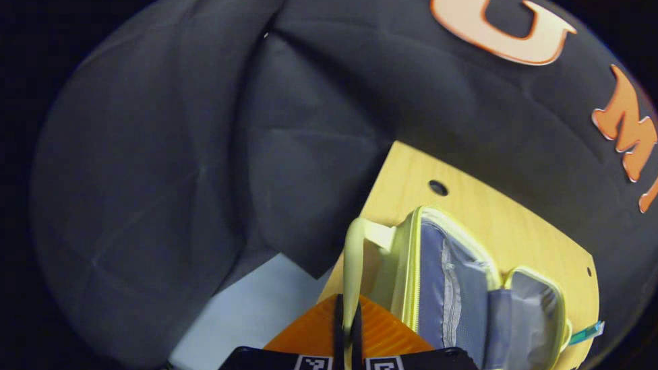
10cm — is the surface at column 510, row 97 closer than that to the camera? No.
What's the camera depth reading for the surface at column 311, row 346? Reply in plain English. In camera coordinates, the surface at column 311, row 346 has a depth of 6.1cm.
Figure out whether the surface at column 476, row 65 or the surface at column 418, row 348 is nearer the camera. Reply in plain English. Between the surface at column 418, row 348 and the surface at column 476, row 65, the one more in the foreground is the surface at column 418, row 348.
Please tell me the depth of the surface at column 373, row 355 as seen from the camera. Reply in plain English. From the viewpoint of this photo, the surface at column 373, row 355 is 5.6cm away.
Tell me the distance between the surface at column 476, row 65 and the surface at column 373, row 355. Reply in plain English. Measured in 3D, the distance from the surface at column 476, row 65 to the surface at column 373, row 355 is 54.5cm.
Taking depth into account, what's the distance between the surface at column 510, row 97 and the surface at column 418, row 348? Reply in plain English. The Euclidean distance from the surface at column 510, row 97 to the surface at column 418, row 348 measures 53.3cm.
